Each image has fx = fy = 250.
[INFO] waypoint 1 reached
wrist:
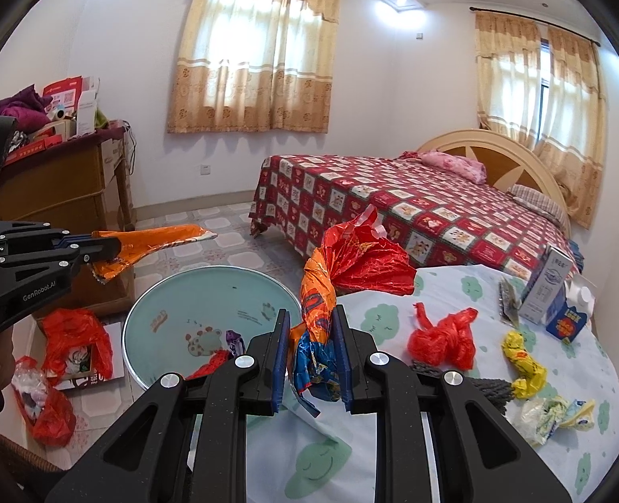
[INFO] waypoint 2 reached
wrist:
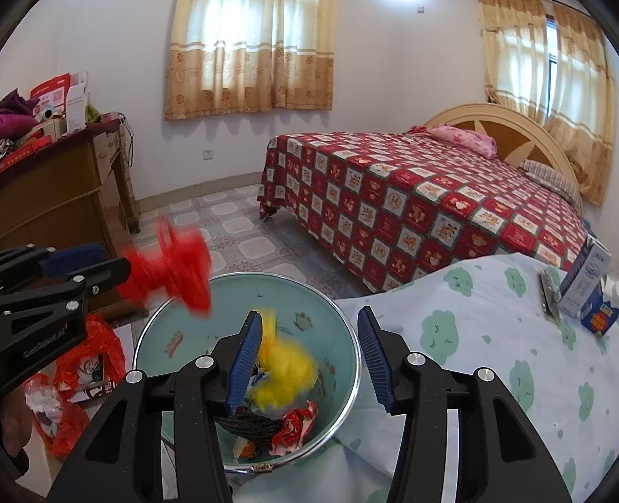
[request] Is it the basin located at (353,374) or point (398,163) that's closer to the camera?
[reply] the basin located at (353,374)
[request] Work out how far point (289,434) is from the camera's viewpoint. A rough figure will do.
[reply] 22cm
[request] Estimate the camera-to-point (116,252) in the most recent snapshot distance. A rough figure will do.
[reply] 72cm
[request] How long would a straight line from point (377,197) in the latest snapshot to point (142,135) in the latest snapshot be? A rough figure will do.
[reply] 177cm
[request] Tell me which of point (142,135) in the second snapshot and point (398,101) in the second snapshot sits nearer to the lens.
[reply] point (142,135) in the second snapshot
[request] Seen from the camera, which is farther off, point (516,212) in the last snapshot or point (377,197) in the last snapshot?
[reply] point (377,197) in the last snapshot
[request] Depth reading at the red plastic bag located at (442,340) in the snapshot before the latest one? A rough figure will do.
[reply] 20cm
